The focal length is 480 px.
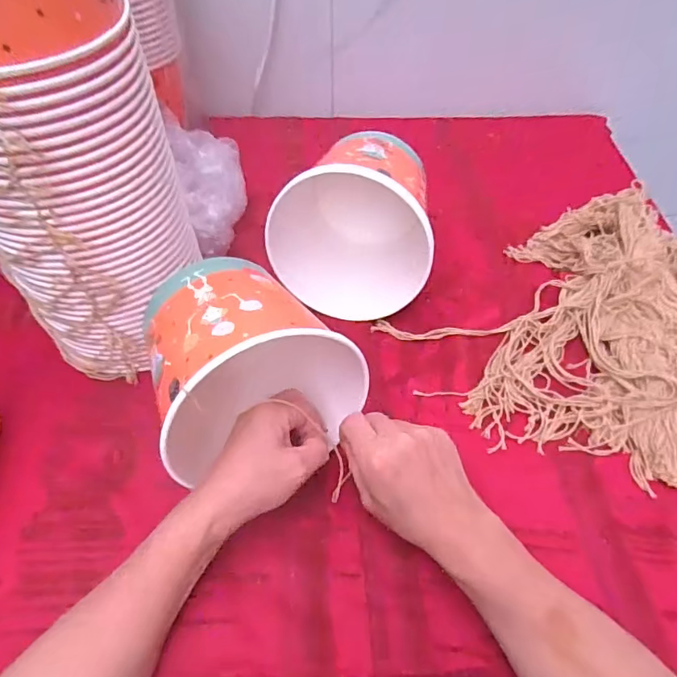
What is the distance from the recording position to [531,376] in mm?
483

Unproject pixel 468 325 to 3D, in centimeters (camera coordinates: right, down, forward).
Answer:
(14.1, -1.2, 52.6)

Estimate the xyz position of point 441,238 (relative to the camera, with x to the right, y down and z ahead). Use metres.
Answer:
(0.127, -0.121, 0.609)

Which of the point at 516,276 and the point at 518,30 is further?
the point at 518,30

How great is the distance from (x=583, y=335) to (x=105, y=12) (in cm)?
49.0

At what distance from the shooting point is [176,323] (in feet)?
1.14

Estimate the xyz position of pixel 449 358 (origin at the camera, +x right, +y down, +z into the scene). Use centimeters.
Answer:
(11.3, 2.2, 49.3)

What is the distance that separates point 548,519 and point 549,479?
1.43 inches

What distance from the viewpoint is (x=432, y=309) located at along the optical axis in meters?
0.53

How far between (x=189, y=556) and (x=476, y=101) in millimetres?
822

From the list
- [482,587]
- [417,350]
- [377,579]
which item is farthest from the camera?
[417,350]

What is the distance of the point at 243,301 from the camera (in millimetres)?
344

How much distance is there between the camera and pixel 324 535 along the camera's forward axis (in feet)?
1.23

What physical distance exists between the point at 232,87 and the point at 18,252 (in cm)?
53.3

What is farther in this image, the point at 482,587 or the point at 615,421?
the point at 615,421

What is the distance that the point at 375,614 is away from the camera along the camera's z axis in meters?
0.34

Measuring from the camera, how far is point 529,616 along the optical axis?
297 millimetres

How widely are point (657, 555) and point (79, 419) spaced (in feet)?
1.67

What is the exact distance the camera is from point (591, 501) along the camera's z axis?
40.4 centimetres

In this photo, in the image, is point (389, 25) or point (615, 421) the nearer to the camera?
point (615, 421)

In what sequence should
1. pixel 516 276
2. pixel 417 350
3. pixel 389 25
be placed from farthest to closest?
pixel 389 25 > pixel 516 276 > pixel 417 350

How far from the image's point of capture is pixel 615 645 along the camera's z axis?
29.1 cm

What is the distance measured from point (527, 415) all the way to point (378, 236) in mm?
258
